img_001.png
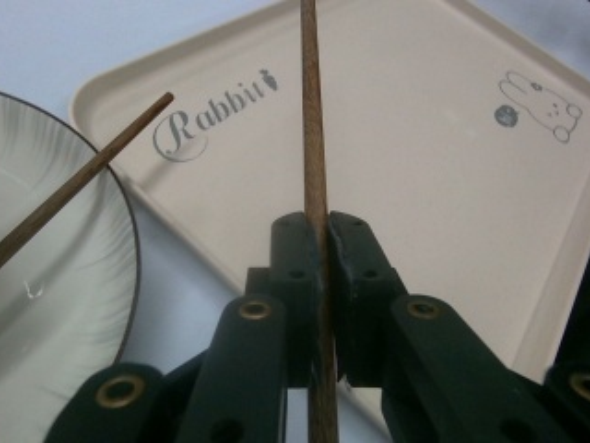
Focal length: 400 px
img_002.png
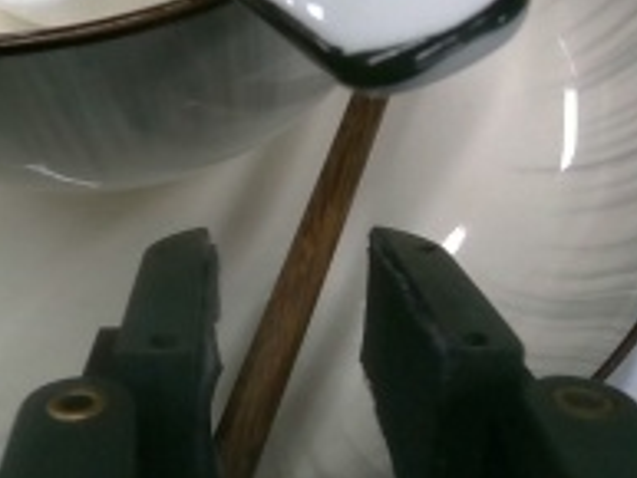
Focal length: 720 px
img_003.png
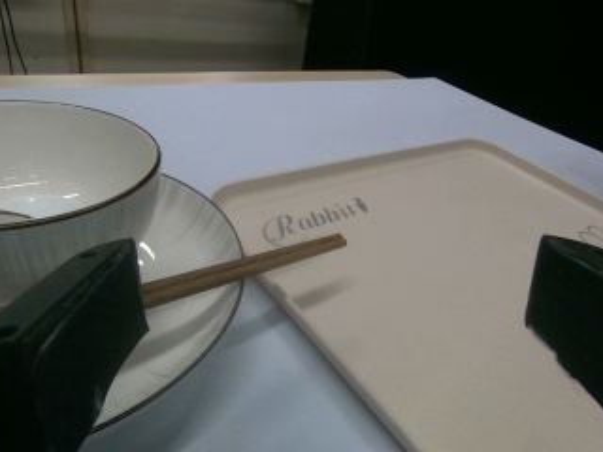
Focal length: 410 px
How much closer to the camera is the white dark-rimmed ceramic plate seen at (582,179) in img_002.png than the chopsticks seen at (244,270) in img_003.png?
4.7 centimeters
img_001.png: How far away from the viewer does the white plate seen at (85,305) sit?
14.6 centimeters
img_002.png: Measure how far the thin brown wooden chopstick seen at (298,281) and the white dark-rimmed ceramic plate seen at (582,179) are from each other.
6.3 centimeters
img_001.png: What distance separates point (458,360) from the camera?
5.9 centimeters
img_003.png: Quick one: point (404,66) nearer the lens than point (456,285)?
No
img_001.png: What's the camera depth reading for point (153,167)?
19.9 centimeters
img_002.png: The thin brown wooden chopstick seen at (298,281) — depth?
11.0 centimeters
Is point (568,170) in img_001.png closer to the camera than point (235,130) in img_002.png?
No
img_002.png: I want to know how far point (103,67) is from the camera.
7.7 centimeters
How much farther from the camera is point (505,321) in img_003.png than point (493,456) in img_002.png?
17.7 centimeters
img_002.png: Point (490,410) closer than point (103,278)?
Yes
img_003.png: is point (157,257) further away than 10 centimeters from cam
Yes
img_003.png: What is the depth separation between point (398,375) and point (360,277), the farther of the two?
5.3 centimeters
